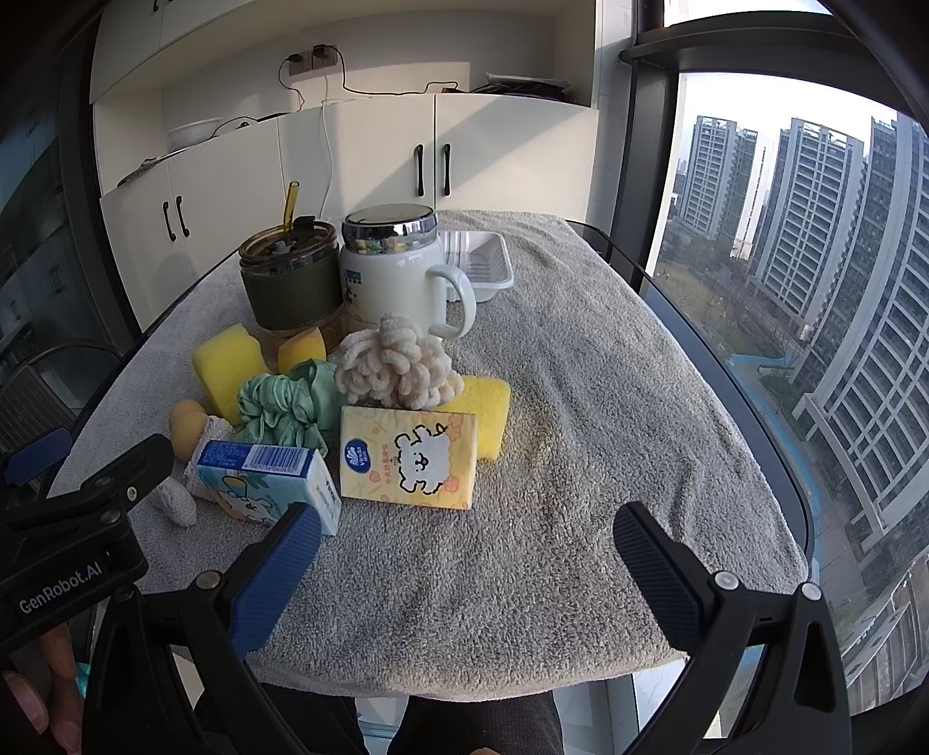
Q: Rotate the picture so its left edge becomes the top. Is the yellow tissue pack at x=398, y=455 now above or below the yellow sponge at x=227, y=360? Format: JSON
A: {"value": "below"}
Q: Does moving the yellow tissue pack rightward, as the camera sees it, eat into the gap between it and the yellow sponge? Format: JSON
A: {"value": "no"}
